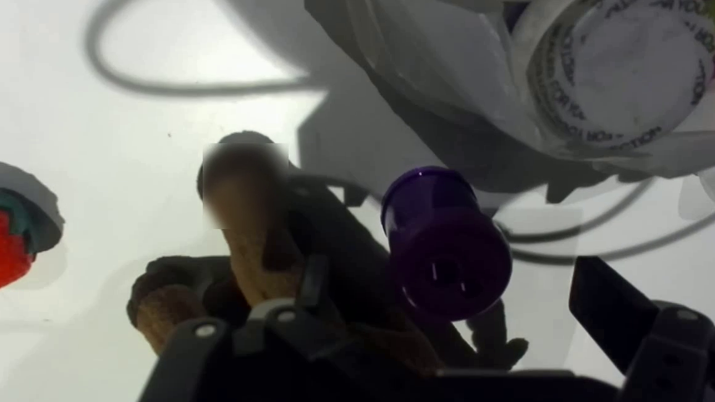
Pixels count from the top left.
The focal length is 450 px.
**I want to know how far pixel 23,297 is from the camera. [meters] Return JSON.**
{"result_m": 0.226}

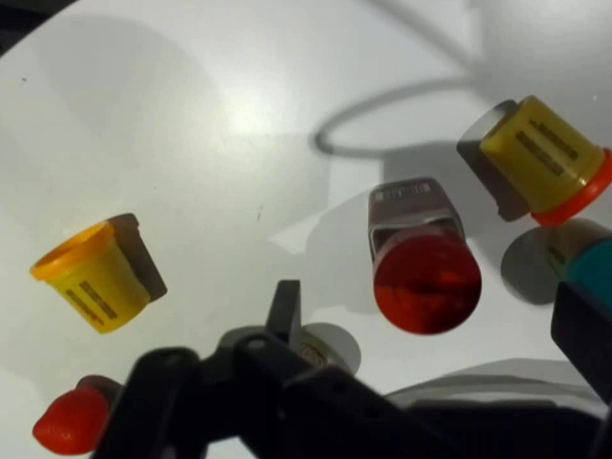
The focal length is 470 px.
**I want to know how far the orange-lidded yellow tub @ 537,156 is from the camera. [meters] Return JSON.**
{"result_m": 0.229}

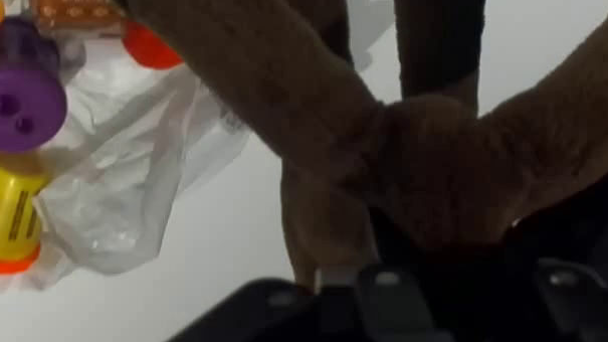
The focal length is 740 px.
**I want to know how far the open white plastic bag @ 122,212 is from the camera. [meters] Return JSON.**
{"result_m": 0.388}

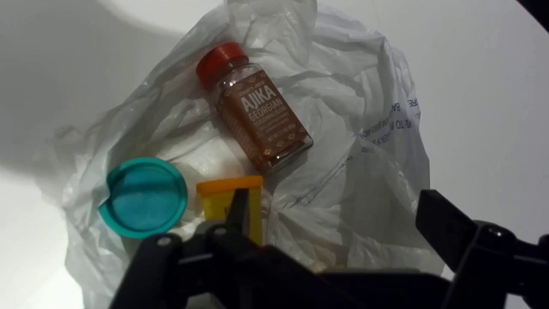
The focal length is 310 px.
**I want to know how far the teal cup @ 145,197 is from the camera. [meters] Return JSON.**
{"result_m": 0.192}

